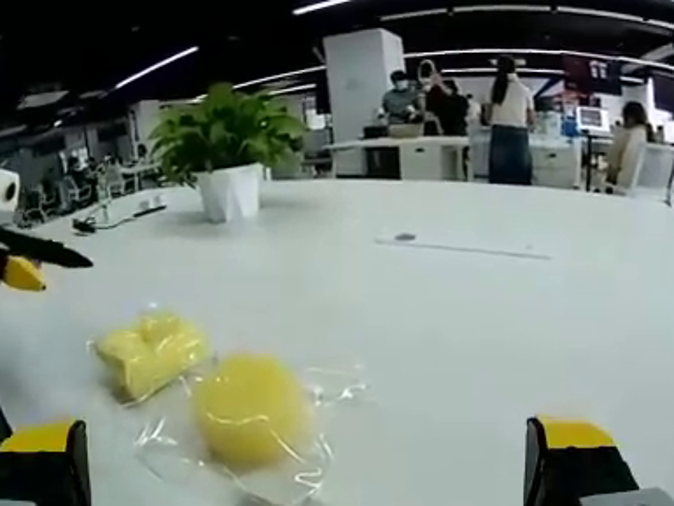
(1) Which would the camera see as farther away: point (562,303) or point (301,443)?
Solution: point (562,303)
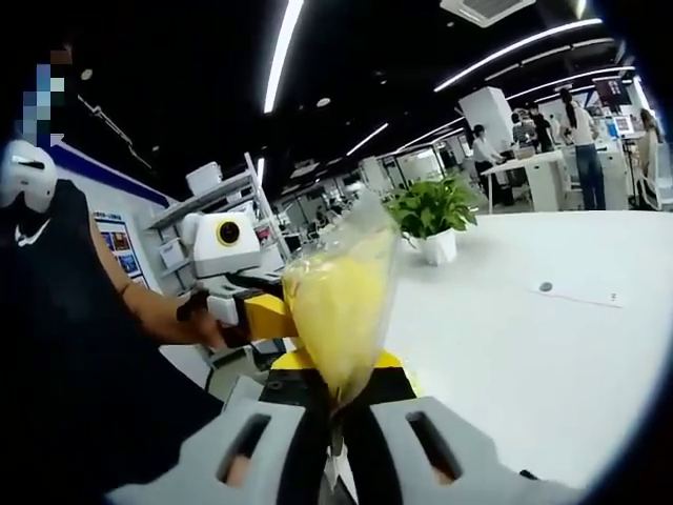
(2) Which would the camera see as farther away: point (370,164) or point (491,129)?
Solution: point (370,164)
